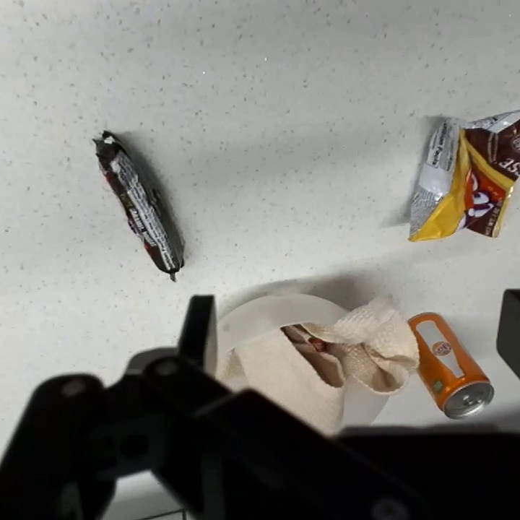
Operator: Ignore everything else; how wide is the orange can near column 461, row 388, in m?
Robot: 0.051 meters
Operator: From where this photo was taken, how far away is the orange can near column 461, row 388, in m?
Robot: 0.505 meters
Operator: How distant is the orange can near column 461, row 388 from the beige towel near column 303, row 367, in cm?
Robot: 16.8 centimeters
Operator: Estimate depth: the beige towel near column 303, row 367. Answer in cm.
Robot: 45.0 centimeters
